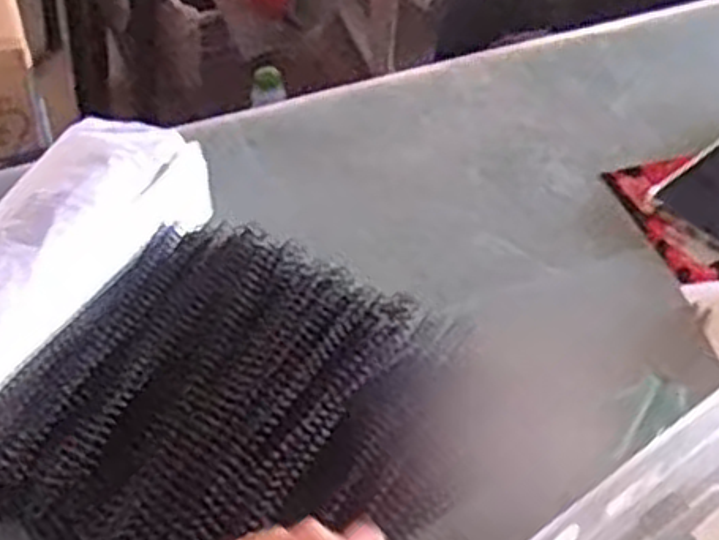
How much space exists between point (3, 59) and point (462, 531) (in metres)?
0.772

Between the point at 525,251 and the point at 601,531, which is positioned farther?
the point at 525,251

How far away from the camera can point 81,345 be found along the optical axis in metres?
0.579

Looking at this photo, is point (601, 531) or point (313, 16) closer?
point (601, 531)

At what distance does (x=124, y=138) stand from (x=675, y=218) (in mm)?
391

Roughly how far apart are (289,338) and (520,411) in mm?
158

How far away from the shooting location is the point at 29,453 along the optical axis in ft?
1.741

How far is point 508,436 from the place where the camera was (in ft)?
2.093

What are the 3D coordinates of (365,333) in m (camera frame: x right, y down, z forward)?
(0.003, 0.035, 0.592)

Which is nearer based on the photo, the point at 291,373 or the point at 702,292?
the point at 291,373

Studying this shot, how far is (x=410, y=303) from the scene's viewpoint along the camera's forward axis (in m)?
0.656

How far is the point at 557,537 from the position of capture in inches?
21.34

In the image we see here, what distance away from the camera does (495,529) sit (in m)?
0.593

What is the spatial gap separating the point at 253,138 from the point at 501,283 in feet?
0.723

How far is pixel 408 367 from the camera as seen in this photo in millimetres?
647

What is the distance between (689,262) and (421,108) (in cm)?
23.7

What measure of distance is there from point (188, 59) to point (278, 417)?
4.980 feet

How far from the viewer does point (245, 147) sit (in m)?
0.809

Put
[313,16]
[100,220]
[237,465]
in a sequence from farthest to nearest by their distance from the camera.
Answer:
[313,16] > [100,220] > [237,465]

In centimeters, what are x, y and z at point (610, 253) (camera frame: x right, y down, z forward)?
(17.3, -1.2, 76.7)

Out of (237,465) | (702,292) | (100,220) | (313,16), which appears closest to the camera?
(237,465)

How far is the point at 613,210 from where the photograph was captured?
793 mm

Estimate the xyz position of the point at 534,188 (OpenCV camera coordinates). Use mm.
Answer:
(128, -60, 804)
